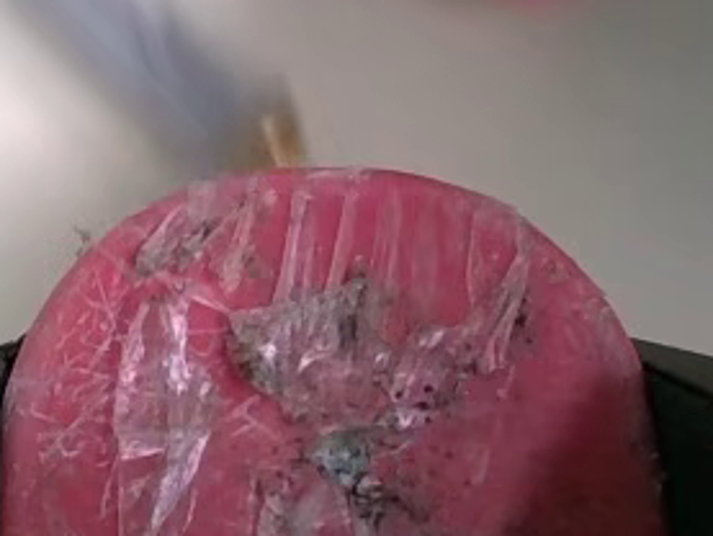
Query: Between the spot at pixel (374, 434) and the spot at pixel (274, 186), what's the distance? (Unit: millimeters) Roughly is fine. Reply in plain English.
Result: My estimate is 24 mm.
Query: Could you estimate how far the spot at pixel (467, 261) is from the camera? (Unit: millimeters) Roughly is fine. Reply in plain English.
Result: Roughly 88 mm from the viewpoint.
Query: What's the range from the camera to the spot at pixel (263, 264)? (Unit: millimeters) Roughly is fine. Reply in plain English.
Result: Somewhere near 87 mm.
